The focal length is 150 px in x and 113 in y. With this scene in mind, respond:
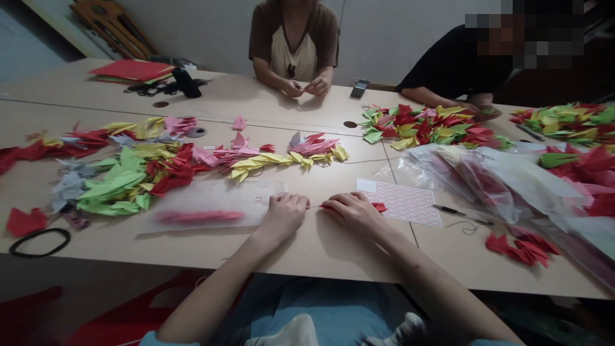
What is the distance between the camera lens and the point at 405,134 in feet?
1.735

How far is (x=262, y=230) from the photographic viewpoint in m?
0.257

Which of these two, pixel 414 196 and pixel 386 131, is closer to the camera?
pixel 414 196

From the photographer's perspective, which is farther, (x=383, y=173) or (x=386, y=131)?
(x=386, y=131)

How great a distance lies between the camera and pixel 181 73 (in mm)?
524

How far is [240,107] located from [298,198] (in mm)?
547

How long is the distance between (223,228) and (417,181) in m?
0.504

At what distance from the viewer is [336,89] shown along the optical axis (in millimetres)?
782

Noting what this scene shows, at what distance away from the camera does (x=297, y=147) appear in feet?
1.455

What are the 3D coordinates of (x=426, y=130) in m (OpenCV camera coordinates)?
(0.432, -0.198, 0.526)

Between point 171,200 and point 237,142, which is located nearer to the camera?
point 171,200

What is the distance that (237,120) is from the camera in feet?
1.630

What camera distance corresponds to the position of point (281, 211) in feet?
0.916

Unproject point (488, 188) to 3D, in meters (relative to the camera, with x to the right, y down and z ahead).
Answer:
(0.463, 0.049, 0.377)

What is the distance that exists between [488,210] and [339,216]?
397 millimetres

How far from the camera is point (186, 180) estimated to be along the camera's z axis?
1.168 feet

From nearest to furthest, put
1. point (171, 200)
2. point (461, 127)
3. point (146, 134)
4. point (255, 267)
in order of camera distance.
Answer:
point (255, 267) → point (171, 200) → point (146, 134) → point (461, 127)

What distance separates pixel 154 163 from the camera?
0.347m

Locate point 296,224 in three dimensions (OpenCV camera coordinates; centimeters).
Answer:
(-1.1, 11.8, 26.9)

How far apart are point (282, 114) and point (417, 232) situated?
0.630 meters

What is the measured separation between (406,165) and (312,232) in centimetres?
38.7

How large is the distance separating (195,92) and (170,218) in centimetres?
64.3

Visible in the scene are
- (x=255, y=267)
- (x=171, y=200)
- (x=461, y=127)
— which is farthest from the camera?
(x=461, y=127)
